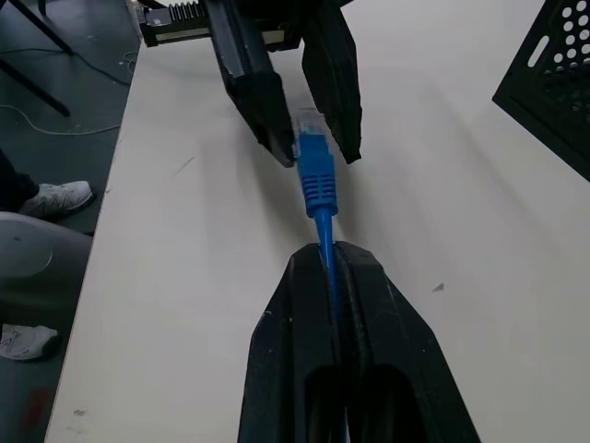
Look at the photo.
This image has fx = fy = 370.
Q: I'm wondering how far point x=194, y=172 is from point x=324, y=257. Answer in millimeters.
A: 135
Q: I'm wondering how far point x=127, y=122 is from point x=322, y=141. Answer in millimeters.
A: 156
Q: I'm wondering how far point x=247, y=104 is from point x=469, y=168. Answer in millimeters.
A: 144
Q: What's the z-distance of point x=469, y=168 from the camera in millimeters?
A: 210
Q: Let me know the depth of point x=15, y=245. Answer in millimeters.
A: 287
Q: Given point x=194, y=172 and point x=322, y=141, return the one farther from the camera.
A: point x=194, y=172
